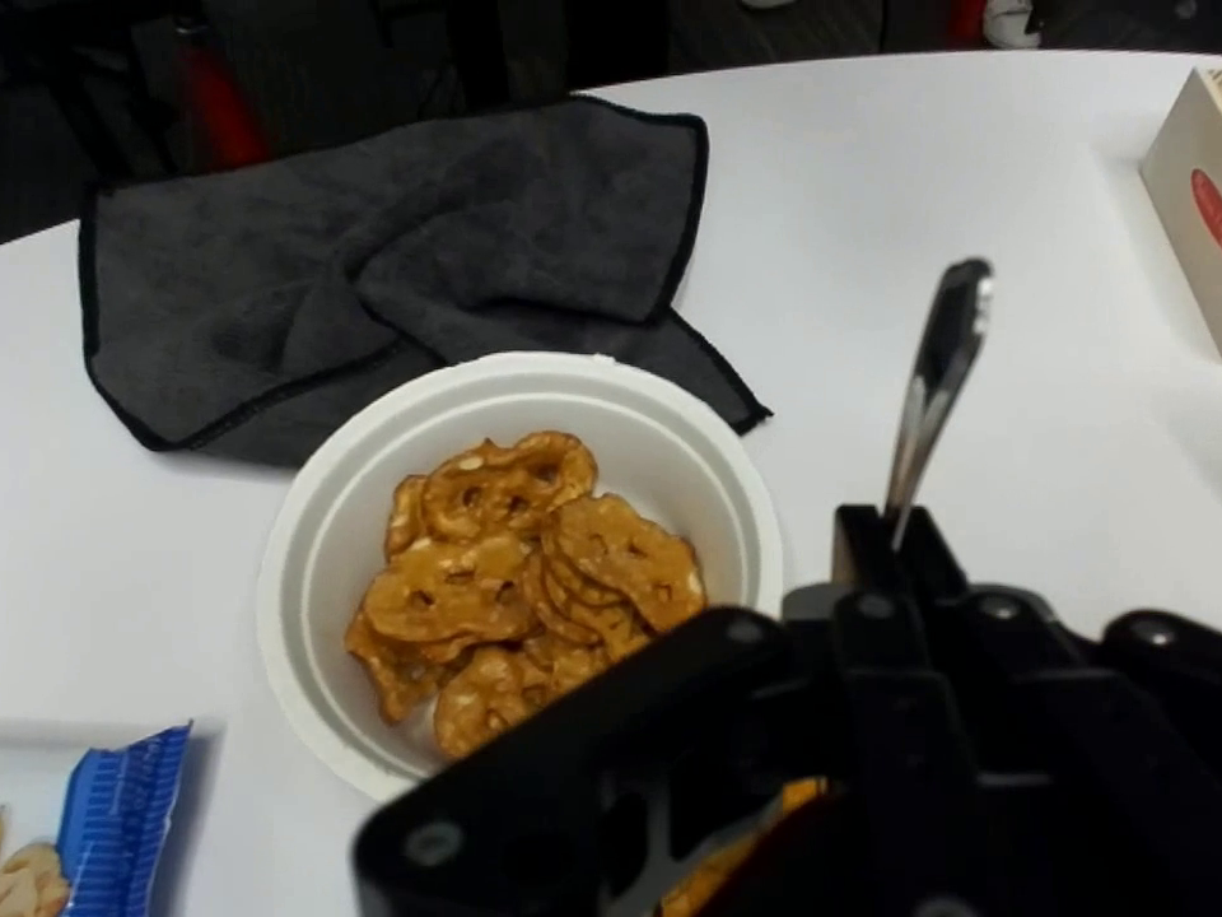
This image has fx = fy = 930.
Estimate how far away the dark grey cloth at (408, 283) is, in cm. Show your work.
Actual size ≈ 25.6 cm
Edges: (84, 307), (686, 263)
Size in the image = √((686 - 84)² + (307 - 263)²) = 604 px
Depth = focal length × actual size / size in the image = 930 × 25.6 / 604 = 39.4 cm
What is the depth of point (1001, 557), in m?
0.36
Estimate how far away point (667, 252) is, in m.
0.41
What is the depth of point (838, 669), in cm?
11.0
